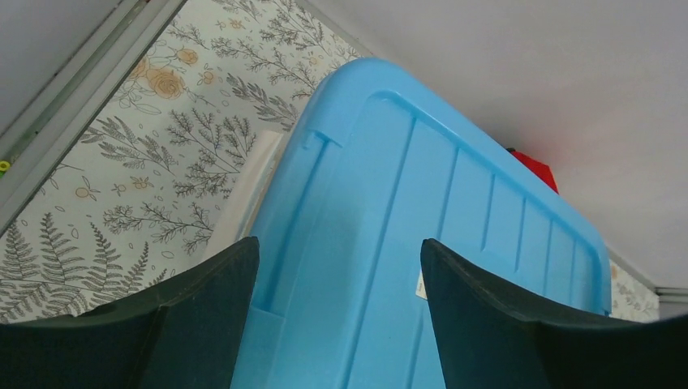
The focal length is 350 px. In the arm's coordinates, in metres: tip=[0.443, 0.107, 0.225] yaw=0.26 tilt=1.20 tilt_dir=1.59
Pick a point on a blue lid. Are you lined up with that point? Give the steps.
Blue lid: pixel (395, 177)
Where the gripper would land if it went straight down: (315, 247)
Offset right in the image ≈ 0.051 m
Offset up in the image ≈ 0.045 m
Image right, in the arm's axes = (cos(yaw), sin(yaw)) = (cos(0.26), sin(0.26)) = (0.966, 0.257)
Image up, in the arm's axes = (-sin(yaw), cos(yaw)) = (-0.257, 0.966)
Move = offset right × image right + offset up × image up = 0.051 × (0.966, 0.257) + 0.045 × (-0.257, 0.966) = (0.038, 0.057) m
Goal = tip + move = (0.443, 0.107) + (0.038, 0.057) = (0.481, 0.164) m
Distance to move = √(0.038² + 0.057²) = 0.069 m
Lined up (within 0.02 m)? 0.069 ≥ 0.02, so no
